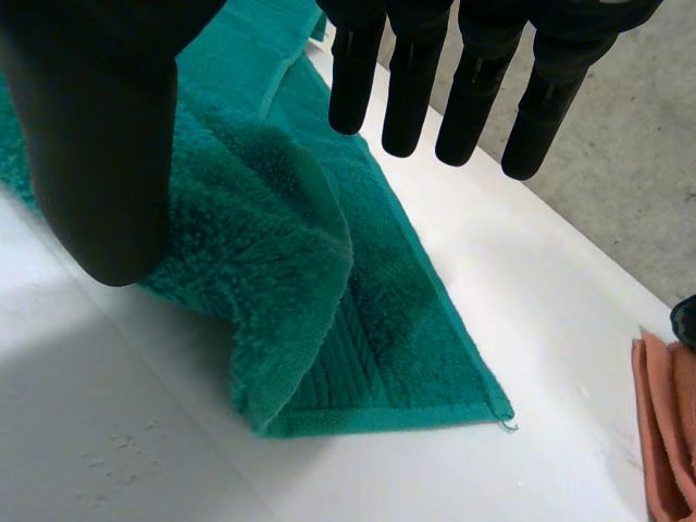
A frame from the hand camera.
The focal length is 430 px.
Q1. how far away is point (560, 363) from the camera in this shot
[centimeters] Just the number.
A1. 23.6

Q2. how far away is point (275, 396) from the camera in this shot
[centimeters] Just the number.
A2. 11.1

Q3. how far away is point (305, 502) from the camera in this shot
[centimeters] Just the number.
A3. 10.8

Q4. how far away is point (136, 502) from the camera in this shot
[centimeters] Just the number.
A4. 8.9

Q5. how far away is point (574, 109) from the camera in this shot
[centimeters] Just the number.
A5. 51.0

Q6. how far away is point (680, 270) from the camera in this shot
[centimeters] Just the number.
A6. 50.3

